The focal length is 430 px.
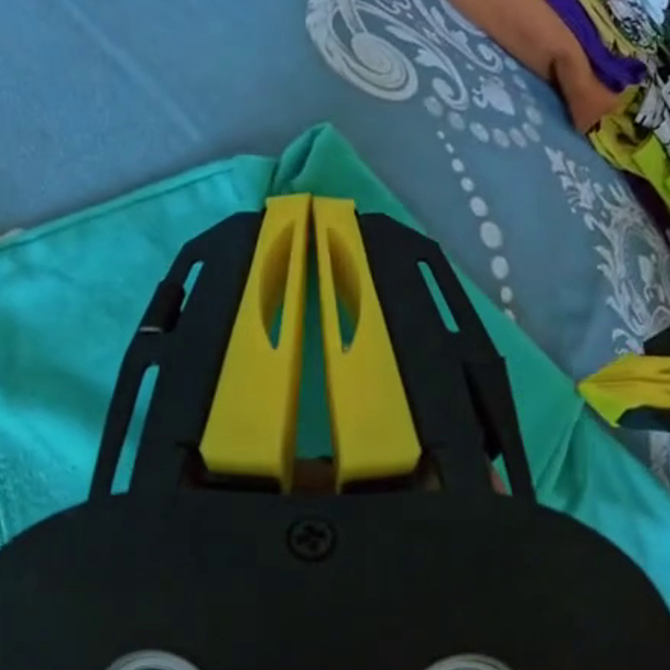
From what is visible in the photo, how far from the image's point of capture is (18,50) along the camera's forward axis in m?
0.172

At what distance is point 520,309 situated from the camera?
30.6 centimetres

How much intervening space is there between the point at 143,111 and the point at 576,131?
0.450 m

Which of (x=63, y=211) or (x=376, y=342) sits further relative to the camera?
(x=63, y=211)

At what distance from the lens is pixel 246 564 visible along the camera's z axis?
54 mm

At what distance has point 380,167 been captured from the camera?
26.8 centimetres

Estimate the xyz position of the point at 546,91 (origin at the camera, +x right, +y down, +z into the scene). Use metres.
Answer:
(0.246, -0.258, 0.395)

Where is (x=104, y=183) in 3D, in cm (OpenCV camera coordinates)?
(-11.9, -7.2, 18.9)

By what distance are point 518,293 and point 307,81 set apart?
22.0cm

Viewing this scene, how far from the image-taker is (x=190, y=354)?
0.080 m

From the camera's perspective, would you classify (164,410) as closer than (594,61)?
Yes

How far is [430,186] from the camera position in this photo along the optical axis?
0.944 feet

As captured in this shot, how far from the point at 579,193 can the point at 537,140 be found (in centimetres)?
7.1

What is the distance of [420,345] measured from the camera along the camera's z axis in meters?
0.084

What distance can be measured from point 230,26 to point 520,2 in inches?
12.05

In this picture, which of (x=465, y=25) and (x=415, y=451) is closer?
(x=415, y=451)

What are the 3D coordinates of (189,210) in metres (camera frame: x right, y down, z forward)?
(-0.074, -0.061, 0.202)

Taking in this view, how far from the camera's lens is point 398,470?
71 mm

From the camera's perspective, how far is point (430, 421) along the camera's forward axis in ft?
0.243

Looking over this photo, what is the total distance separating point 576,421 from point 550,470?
4.1 centimetres

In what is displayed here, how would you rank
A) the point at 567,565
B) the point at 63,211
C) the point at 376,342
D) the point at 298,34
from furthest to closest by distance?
the point at 298,34 > the point at 63,211 > the point at 376,342 > the point at 567,565

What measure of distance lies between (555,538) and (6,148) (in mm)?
263

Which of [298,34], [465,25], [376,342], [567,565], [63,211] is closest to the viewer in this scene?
[567,565]
